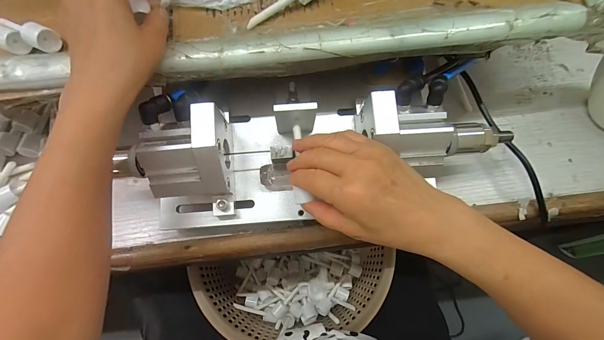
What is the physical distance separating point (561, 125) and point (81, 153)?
1.539ft

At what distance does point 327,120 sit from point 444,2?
0.479 feet

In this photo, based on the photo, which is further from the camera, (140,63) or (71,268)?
(140,63)

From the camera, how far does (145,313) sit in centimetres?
41.2

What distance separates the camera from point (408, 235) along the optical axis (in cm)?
19.9

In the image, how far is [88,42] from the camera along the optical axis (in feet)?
0.627

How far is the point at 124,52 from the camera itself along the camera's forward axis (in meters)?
0.195

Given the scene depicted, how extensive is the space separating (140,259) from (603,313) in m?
0.375

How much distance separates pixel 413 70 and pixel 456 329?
877 mm

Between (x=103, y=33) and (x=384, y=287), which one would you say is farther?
(x=384, y=287)

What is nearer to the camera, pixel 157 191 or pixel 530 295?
pixel 530 295

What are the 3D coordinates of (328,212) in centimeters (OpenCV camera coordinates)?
(2.1, 3.4, 23.0)

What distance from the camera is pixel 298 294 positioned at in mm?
476

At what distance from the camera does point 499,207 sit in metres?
0.305

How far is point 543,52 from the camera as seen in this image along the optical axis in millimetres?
381

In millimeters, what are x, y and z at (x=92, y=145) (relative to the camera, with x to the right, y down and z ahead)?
(-136, -16, 188)

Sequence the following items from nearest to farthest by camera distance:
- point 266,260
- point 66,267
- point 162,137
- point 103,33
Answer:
point 66,267
point 103,33
point 162,137
point 266,260

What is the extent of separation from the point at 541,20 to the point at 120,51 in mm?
321

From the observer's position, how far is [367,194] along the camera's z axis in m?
0.190

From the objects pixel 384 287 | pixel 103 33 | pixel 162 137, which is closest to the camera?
pixel 103 33

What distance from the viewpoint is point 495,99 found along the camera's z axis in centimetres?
35.9

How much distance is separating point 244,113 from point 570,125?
0.372 m

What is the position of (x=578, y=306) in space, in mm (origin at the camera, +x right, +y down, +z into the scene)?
(182, 90, 193)
